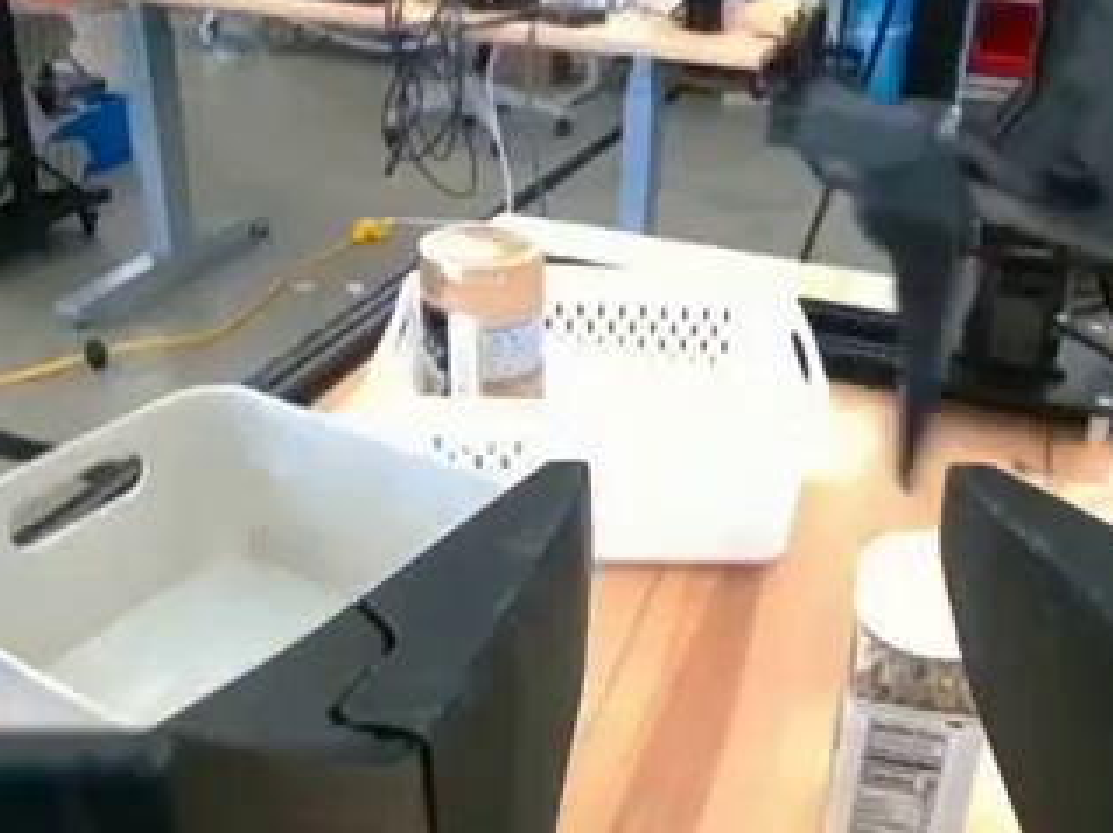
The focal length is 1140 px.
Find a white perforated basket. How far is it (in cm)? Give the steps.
Location: (719, 467)
Edges: (365, 385), (820, 440)
Span in the image = √((820 - 365)² + (440 - 385)²) = 458 px
Actual span ≈ 19.0 cm
Distance from the camera = focal length · actual span / span in the image = 1140 · 19.0 / 458 = 47.3 cm
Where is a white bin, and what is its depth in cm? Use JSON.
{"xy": [113, 614], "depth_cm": 43.9}
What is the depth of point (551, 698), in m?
0.09
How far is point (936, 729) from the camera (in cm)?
33.2
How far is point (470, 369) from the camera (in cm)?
46.0
